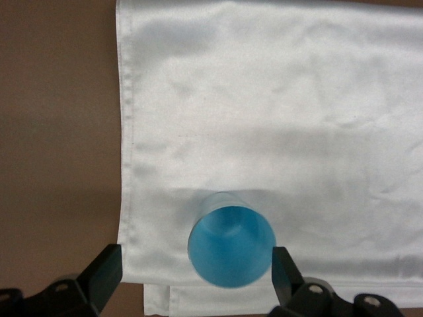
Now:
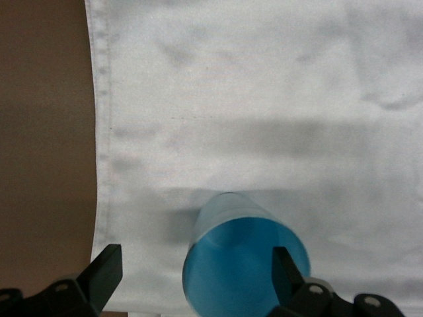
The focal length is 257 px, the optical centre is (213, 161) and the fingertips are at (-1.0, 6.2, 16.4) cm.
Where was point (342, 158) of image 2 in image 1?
[309, 165]
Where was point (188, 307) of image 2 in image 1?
[191, 280]
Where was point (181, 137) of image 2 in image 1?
[185, 149]
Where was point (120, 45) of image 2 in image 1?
[141, 83]
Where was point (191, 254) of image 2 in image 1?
[192, 239]
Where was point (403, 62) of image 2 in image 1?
[354, 92]
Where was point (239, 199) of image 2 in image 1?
[229, 196]
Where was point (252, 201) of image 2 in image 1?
[240, 198]
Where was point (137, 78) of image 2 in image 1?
[153, 106]
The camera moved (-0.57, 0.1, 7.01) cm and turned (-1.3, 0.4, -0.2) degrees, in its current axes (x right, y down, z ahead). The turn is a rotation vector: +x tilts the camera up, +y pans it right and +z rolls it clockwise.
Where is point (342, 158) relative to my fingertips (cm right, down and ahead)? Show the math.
Same point in image 1: (309, 165)
Lens distortion: small
Corrected for the turn = (309, 165) rotated by (1.3, -0.4, 0.2) degrees = (307, 159)
Parallax in x = 307 − 342 = -35 px
Pixels from centre = 307 − 213 = 94 px
Depth = (focal length × move right − pixels from centre × move ahead) / parallax = (257 × (-0.57) − 94 × 7.01) / (-35) = (-146.49 − 658.94) / (-35) = -805.43 / (-35) = 23.0 cm
Right of the camera = (x − centre x) × depth / focal length = (342 − 213) × 23.0 / 257 = 11.5 cm
Down from the camera = (y − centre y) × depth / focal length = (158 − 161) × 23.0 / 257 = -0.3 cm
Offset = (right, down, depth) − fingertips = (11.5, -0.3, 23.0) − (-1.0, 6.2, 16.4) = (12.5, -6.5, 6.6) cm
Is that point where the fingertips would close? no
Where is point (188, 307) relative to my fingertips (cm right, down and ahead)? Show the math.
Same point in image 1: (191, 280)
Lens distortion: small
Corrected for the turn = (191, 280) rotated by (1.3, -0.4, 0.2) degrees = (189, 273)
Parallax in y = 273 − 307 = -34 px
Pixels from centre = 273 − 161 = 112 px
Depth = (focal length × move down − pixels from centre × move ahead) / parallax = (257 × 0.1 − 112 × 7.01) / (-34) = (25.7 − 785.12) / (-34) = -759.42 / (-34) = 22.3 cm
Right of the camera = (x − centre x) × depth / focal length = (188 − 213) × 22.3 / 257 = -2.2 cm
Down from the camera = (y − centre y) × depth / focal length = (307 − 161) × 22.3 / 257 = 12.7 cm
Offset = (right, down, depth) − fingertips = (-2.2, 12.7, 22.3) − (-1.0, 6.2, 16.4) = (-1.2, 6.5, 5.9) cm
Is that point where the fingertips would close? no
